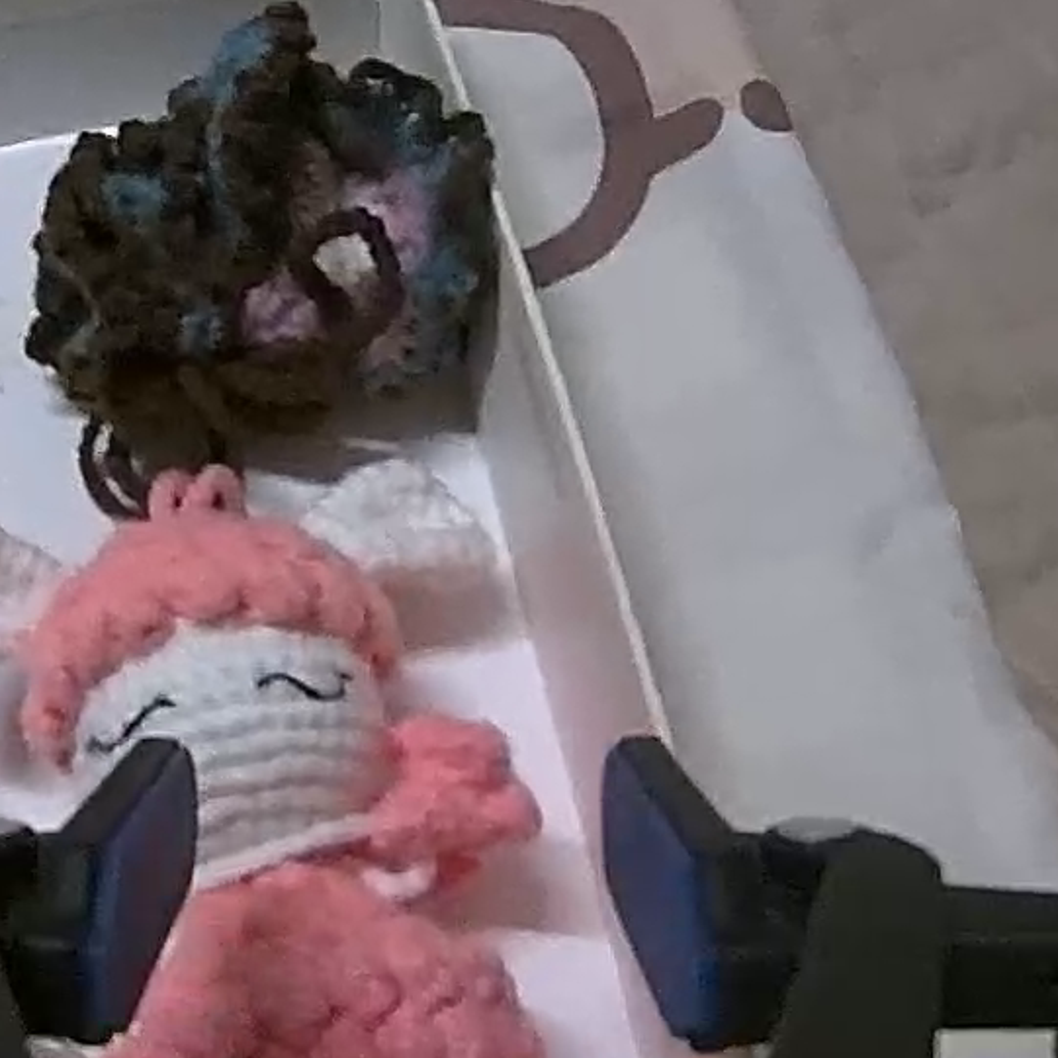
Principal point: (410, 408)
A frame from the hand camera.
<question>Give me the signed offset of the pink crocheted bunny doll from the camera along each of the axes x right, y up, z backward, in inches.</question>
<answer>[-0.6, -2.2, -7.7]</answer>
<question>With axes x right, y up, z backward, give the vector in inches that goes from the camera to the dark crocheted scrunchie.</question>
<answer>[-1.0, 1.1, -10.0]</answer>
